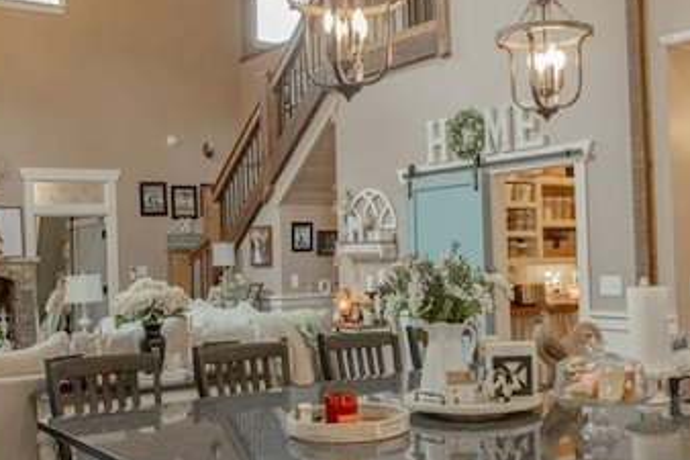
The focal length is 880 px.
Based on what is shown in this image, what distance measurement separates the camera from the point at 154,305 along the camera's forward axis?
17.1ft

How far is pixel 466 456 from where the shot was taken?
2.31 meters

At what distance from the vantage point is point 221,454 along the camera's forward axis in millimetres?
2452

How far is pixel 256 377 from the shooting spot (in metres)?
3.80

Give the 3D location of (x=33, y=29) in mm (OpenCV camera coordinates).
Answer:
(-3681, -2374, 10709)

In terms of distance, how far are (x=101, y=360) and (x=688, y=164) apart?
420 cm

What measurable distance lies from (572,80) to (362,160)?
2764 mm

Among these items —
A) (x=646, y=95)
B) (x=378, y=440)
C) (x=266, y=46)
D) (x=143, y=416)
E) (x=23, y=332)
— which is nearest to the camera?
(x=378, y=440)

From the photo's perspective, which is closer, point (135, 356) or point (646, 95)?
point (135, 356)

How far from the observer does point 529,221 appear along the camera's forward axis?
353 inches

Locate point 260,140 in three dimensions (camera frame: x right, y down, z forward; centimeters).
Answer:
(-96, -102, 1016)

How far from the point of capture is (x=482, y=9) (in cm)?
735

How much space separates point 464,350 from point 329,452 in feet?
2.20

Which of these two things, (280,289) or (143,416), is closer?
(143,416)

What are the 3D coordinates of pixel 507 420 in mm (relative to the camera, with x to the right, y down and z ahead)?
(511, 597, 2754)

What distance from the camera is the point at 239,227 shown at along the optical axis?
1062 centimetres

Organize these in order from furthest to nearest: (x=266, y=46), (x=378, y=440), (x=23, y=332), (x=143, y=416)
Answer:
(x=266, y=46)
(x=23, y=332)
(x=143, y=416)
(x=378, y=440)

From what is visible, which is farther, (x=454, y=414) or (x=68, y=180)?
(x=68, y=180)

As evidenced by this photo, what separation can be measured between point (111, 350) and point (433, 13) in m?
4.30

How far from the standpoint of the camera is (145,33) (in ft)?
37.8

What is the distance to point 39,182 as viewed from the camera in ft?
35.0

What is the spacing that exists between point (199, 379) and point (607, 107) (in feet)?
12.9

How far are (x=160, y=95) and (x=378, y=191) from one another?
172 inches
